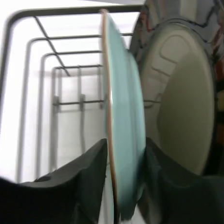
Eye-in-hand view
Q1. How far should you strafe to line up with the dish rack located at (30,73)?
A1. Left by 167 mm.

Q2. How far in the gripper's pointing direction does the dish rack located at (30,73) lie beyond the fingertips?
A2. 185 mm.

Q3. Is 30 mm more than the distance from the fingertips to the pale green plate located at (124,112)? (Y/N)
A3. N.

